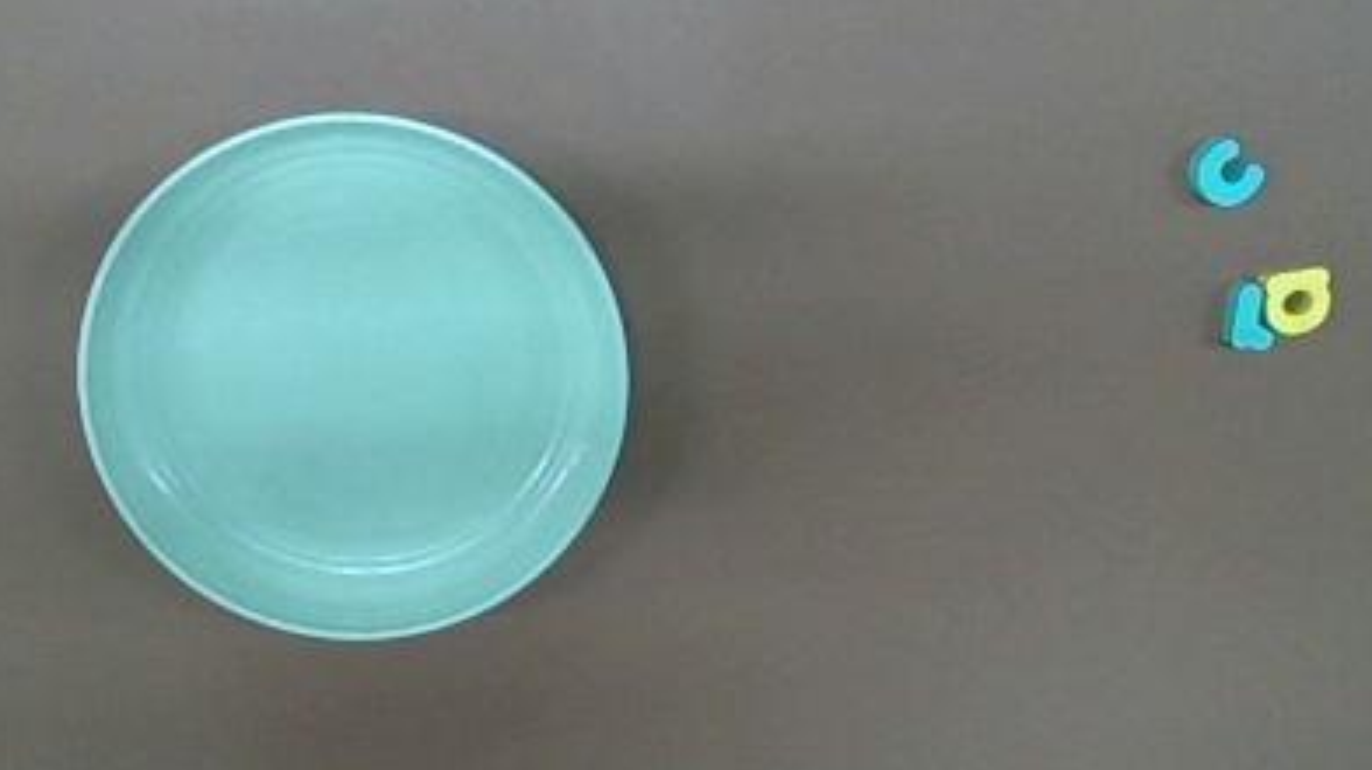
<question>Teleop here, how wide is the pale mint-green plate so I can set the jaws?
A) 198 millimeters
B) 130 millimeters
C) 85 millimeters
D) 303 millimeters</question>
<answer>A</answer>
